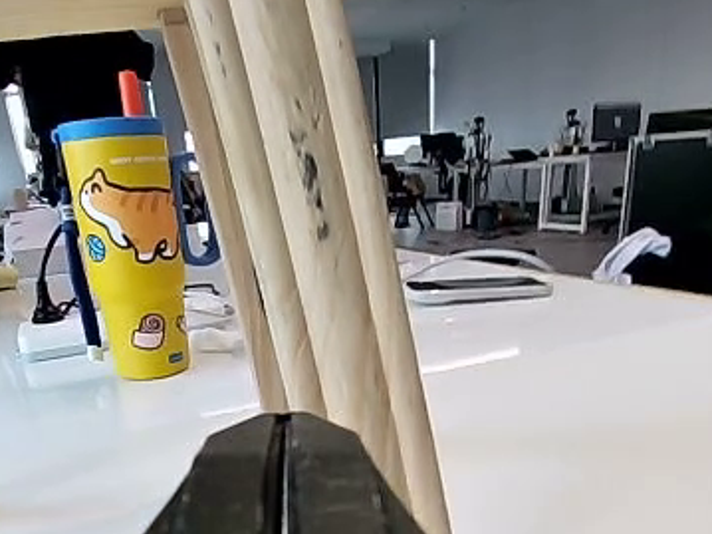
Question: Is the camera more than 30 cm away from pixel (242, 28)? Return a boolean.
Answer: False

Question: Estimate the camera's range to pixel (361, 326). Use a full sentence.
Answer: Relative to the camera, pixel (361, 326) sits at a depth of 16 cm.

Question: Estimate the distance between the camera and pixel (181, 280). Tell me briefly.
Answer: The distance from the camera to pixel (181, 280) is 52 cm.

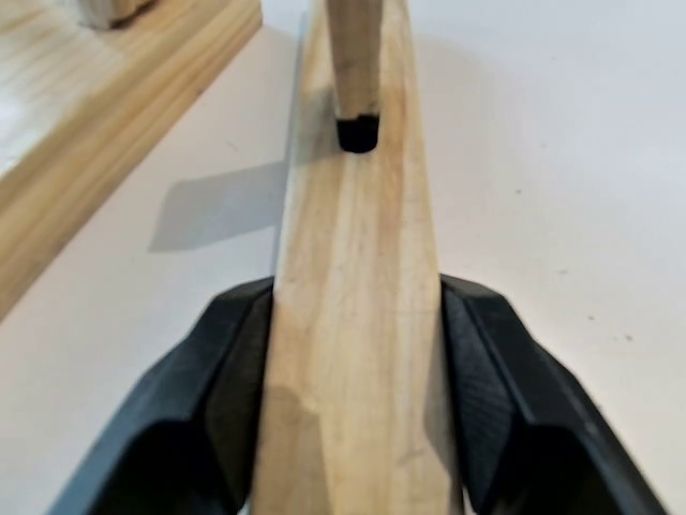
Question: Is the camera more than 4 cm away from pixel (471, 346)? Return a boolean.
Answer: True

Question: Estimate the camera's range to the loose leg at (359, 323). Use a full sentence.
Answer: Relative to the camera, the loose leg at (359, 323) sits at a depth of 8 cm.

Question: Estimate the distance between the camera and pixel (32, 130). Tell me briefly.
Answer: The distance from the camera to pixel (32, 130) is 10 cm.

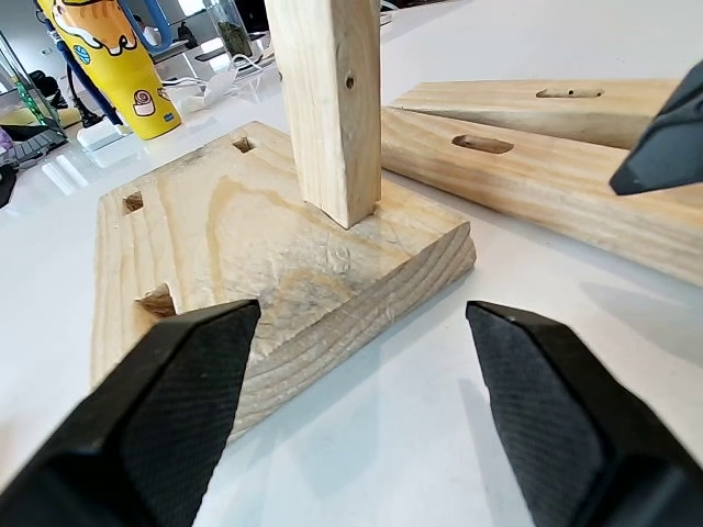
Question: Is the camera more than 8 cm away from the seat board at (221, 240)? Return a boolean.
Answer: True

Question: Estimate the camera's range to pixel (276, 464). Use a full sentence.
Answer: Relative to the camera, pixel (276, 464) sits at a depth of 11 cm.

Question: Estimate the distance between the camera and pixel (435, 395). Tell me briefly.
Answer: The distance from the camera to pixel (435, 395) is 11 cm.

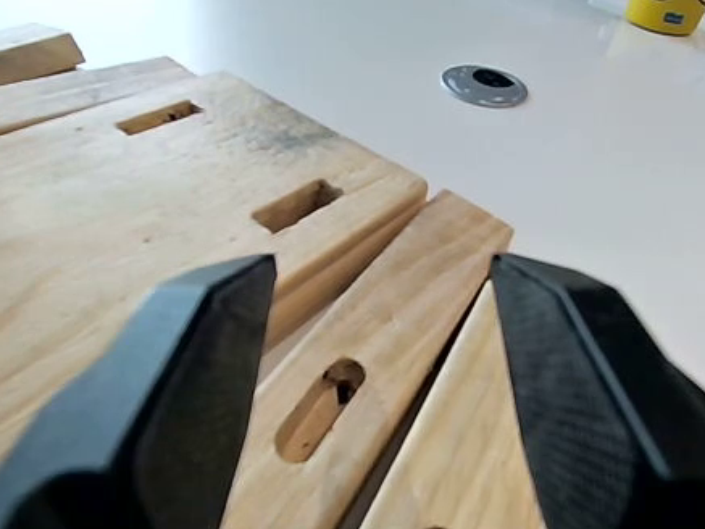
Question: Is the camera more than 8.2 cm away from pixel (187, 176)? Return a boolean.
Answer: True

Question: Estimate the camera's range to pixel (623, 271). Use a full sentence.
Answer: Relative to the camera, pixel (623, 271) sits at a depth of 20 cm.

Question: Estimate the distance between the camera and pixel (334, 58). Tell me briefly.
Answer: The distance from the camera to pixel (334, 58) is 34 cm.

